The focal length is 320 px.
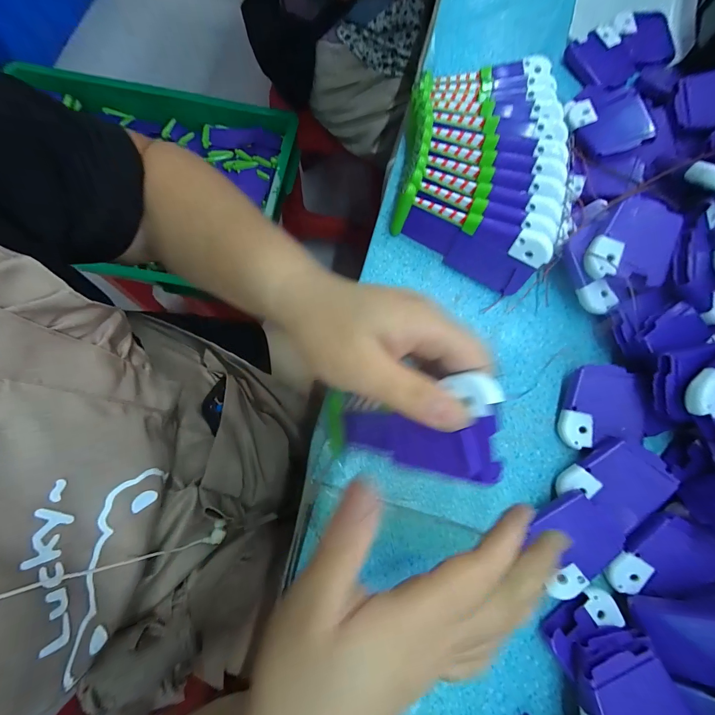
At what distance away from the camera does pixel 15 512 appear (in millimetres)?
166

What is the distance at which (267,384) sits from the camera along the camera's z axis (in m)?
0.395

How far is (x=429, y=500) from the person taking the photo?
23.3 cm

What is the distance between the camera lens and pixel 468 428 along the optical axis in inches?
5.91

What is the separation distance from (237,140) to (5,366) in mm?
619

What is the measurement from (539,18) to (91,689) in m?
0.845

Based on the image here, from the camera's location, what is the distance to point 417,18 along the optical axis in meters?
0.435

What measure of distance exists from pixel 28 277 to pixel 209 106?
24.65 inches

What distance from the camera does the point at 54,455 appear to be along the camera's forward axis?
7.09 inches

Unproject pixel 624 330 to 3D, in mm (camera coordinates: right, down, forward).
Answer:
(194, -19, 231)

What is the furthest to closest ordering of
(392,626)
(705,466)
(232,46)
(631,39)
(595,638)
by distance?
(232,46) → (631,39) → (705,466) → (595,638) → (392,626)

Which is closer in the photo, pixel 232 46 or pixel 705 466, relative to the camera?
pixel 705 466

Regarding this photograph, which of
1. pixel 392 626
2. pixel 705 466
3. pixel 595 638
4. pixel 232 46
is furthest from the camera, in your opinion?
pixel 232 46

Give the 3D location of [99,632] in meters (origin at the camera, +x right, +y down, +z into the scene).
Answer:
(-0.161, 0.172, 0.199)

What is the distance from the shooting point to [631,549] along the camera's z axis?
20.9 centimetres

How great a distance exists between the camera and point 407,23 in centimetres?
44.3

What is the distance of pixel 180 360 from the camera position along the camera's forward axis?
362 millimetres

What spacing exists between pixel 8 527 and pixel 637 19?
0.638m

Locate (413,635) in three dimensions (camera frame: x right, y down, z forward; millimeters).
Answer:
(22, 111, 128)

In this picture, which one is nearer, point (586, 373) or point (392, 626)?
point (392, 626)

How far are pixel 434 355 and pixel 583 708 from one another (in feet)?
0.761

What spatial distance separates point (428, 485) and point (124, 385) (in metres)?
0.223

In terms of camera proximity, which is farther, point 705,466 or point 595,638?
point 705,466
